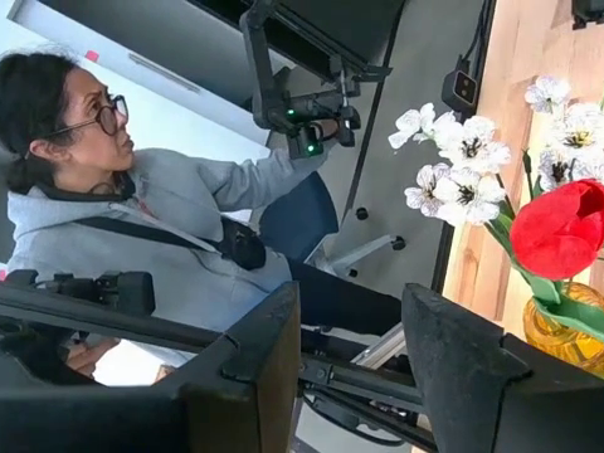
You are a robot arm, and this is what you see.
The point at (602,146) sits 19.4 cm from the camera.
Of the point at (508,324) and the point at (346,234), the one sitting further away is the point at (346,234).
The camera sees the point at (369,264) at a depth of 198.0 cm.
In this image, the depth of the point at (357,388) is roughly 37.5 cm.
The distance from the camera to the point at (339,190) exceeds that to the point at (529,79) by 193.8 cm.
